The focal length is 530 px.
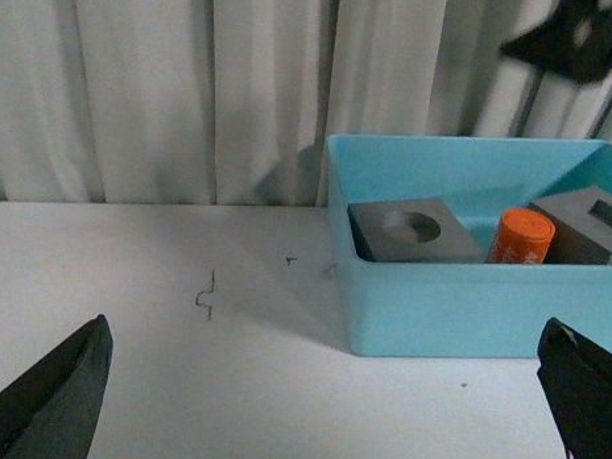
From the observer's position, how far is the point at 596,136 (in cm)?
63.0

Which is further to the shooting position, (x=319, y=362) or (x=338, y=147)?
(x=338, y=147)

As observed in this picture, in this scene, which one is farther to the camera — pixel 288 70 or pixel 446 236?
pixel 288 70

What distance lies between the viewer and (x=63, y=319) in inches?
18.27

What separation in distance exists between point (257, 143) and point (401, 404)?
1.036 feet

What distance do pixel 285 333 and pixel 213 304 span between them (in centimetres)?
7.7

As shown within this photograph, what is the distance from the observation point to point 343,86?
21.47 inches

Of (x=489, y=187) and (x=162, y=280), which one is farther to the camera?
(x=489, y=187)

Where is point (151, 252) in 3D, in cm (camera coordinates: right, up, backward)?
(-16.6, -2.5, -55.4)

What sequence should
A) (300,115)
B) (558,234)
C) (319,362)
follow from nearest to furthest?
(319,362) → (558,234) → (300,115)

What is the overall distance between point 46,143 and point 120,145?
0.263ft

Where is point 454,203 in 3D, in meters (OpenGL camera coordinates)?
(0.174, 0.031, -0.634)

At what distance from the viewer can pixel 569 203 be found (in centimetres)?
52.7

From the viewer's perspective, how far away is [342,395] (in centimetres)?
41.8

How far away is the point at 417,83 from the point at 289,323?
283mm

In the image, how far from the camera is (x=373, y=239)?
446 mm

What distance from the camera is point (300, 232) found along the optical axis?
0.60 metres

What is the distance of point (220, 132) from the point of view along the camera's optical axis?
22.69 inches

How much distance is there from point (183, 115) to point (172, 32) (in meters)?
0.09

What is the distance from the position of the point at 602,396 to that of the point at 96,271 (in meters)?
0.51

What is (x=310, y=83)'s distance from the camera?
0.55m

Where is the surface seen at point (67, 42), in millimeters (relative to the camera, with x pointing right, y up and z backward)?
(-242, 190, -511)

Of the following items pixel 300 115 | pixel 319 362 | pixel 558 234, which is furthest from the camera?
pixel 300 115
